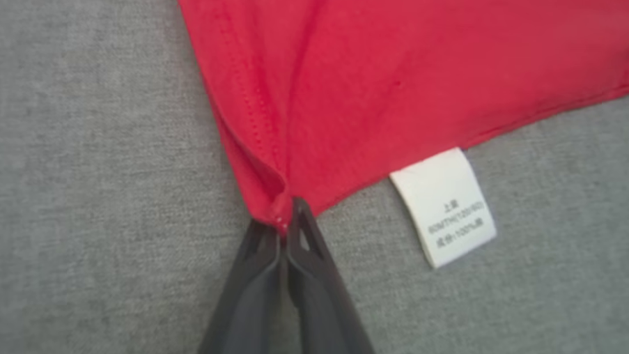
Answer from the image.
From where the camera is, is the white care label at column 444, row 207 the more distant one compared to the surface at column 120, row 266? Return JSON.
Answer: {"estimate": true}
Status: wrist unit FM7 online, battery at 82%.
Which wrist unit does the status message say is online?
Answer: FM7
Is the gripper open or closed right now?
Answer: Closed on the fabric
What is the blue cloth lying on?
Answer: The cloth is red; it's on a grey fabric surface
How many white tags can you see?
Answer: One
